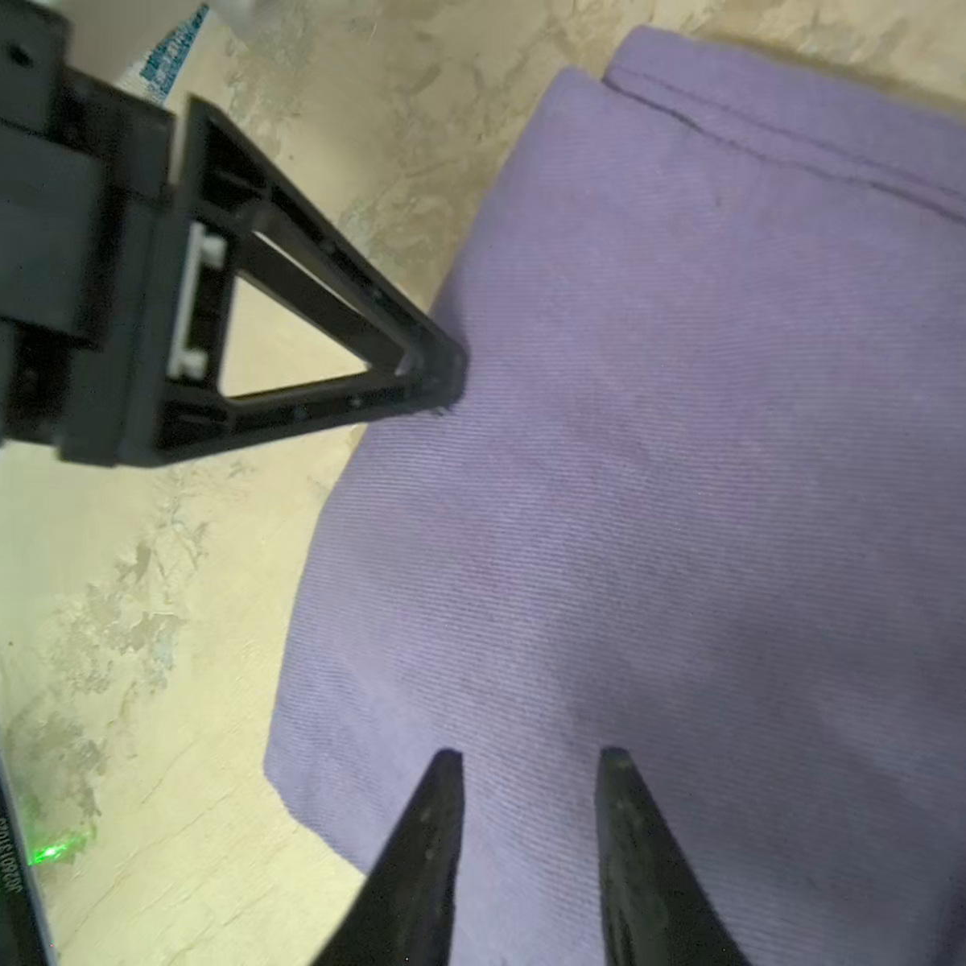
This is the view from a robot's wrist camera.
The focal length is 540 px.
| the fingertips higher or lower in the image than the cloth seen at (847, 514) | Lower. |
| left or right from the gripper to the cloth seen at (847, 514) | Right. |
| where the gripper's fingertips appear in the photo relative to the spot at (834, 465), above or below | Below. |
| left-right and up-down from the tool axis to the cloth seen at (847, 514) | Right by 70 mm, up by 27 mm. |
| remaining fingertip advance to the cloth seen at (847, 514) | 43 mm. |
